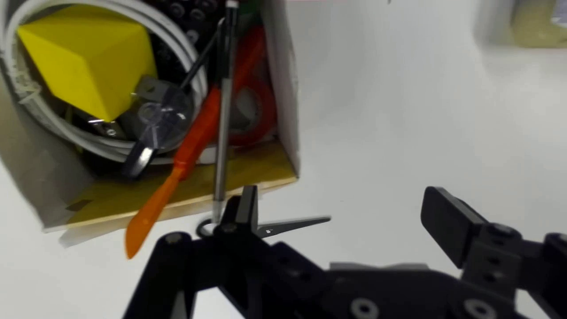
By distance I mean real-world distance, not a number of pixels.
I'd like to know the distance between pixel (x=189, y=33) and pixel (x=394, y=19). Reply in plain English.
It's about 193 mm.
Judging by depth only, is the scissors located at (x=294, y=226) nearer to the viewer than pixel (x=115, y=177)? Reply YES or NO.
NO
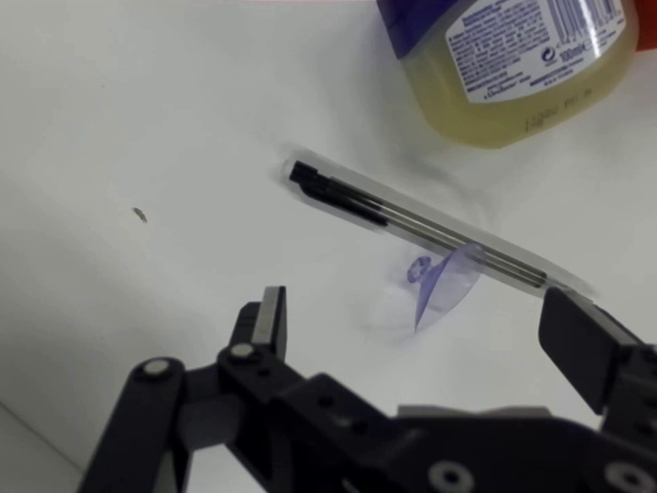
I'd like to know the distance between the suction cup located at (x=446, y=285) and pixel (x=211, y=216). Reply in plain English.
It's about 108 mm.
Judging by depth only, is pixel (x=211, y=216) nearer to the viewer than the bottle located at (x=521, y=72)? Reply YES or NO.
NO
